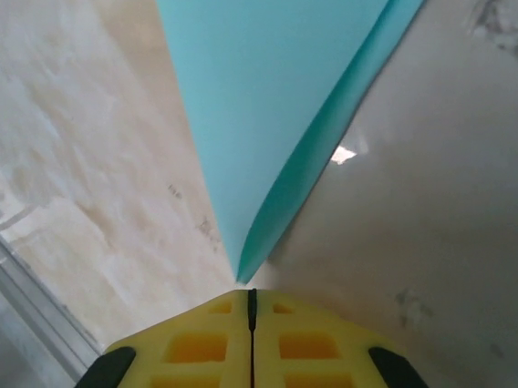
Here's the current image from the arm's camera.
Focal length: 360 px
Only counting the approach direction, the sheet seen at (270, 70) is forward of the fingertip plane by 0.7 cm.
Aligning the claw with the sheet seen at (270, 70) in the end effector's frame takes 0.3 cm right and 5.9 cm up.
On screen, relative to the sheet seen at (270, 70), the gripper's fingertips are lower.
